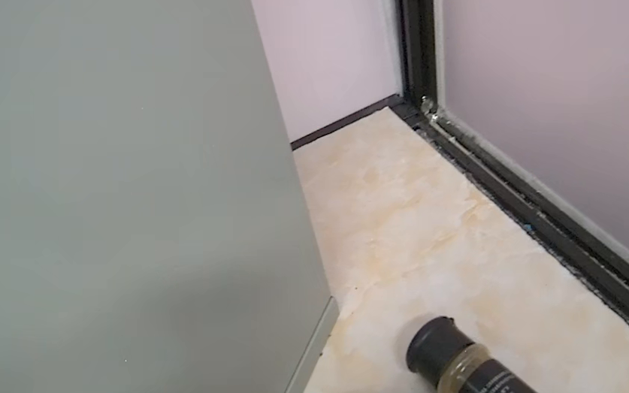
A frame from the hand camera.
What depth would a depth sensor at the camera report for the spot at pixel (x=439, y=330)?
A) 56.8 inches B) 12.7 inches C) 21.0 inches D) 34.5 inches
B
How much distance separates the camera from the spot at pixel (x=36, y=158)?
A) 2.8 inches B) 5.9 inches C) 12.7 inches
B
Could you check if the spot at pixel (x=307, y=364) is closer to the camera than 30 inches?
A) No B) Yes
B
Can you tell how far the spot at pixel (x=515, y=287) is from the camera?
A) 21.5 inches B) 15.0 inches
B
